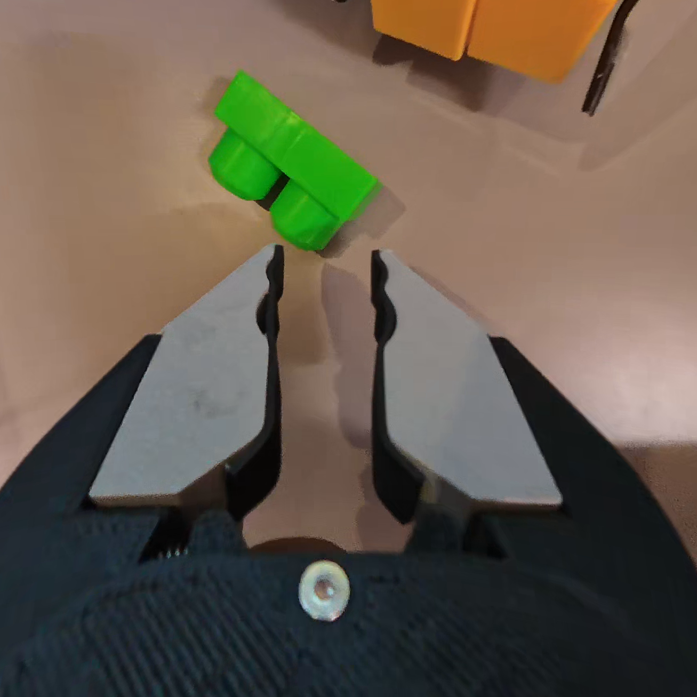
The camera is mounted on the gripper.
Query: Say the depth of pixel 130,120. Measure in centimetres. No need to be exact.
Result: Looks like 18 centimetres.
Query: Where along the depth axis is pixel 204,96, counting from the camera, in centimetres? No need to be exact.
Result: It's about 17 centimetres away.
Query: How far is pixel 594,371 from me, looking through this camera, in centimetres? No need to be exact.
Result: Pixel 594,371 sits about 18 centimetres away.
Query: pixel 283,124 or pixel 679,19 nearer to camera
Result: The nearer one is pixel 679,19.
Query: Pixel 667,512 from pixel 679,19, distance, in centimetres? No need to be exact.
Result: About 18 centimetres, straight-line.
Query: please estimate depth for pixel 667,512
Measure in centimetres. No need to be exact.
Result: 20 centimetres, roughly.
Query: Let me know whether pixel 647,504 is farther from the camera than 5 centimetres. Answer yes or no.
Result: Yes
